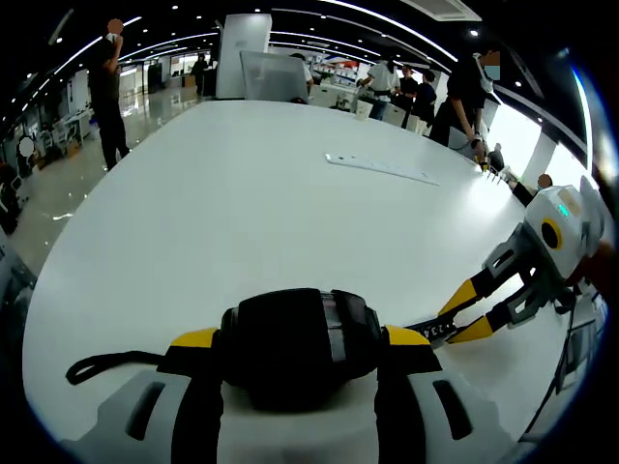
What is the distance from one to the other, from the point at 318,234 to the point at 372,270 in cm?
7.5

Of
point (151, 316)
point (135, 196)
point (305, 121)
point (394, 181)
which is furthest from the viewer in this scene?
point (305, 121)

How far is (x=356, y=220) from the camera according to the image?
0.266 meters

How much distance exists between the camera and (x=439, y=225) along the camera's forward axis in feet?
0.988

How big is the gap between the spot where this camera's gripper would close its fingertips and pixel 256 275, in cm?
9.0

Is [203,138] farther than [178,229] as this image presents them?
Yes

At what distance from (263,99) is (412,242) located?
98.9 centimetres

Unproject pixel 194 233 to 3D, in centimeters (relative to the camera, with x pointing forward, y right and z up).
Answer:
(21.0, -12.7, 0.3)

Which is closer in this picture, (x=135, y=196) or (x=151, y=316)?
(x=151, y=316)

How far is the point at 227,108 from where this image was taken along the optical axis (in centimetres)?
64.4

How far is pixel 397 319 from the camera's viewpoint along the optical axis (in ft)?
0.570

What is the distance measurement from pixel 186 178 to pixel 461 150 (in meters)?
1.519

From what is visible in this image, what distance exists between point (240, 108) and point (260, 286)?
741mm

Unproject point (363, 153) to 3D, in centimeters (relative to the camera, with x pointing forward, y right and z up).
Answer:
(45.9, 14.3, 20.4)

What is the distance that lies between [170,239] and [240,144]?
27.5 cm

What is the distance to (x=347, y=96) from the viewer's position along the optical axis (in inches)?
101.78

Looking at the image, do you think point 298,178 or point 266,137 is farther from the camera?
point 266,137

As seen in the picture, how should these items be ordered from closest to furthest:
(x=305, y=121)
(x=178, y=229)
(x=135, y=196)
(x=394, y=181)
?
(x=178, y=229), (x=135, y=196), (x=394, y=181), (x=305, y=121)

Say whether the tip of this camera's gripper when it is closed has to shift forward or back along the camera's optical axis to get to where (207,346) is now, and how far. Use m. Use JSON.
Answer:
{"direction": "back", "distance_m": 0.038}

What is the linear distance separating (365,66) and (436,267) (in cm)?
569.1

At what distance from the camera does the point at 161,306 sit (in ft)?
0.472

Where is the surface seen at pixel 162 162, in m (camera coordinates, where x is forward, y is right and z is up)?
(0.313, -0.285, 0.145)

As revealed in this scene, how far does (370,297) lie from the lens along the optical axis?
188mm

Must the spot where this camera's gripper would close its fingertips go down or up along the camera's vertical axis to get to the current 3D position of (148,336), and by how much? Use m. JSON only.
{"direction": "down", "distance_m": 0.029}

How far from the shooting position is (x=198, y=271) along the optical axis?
0.591ft

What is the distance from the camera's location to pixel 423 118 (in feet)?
7.943

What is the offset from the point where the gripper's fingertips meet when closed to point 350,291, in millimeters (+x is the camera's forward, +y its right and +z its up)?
(75, 41, 4)
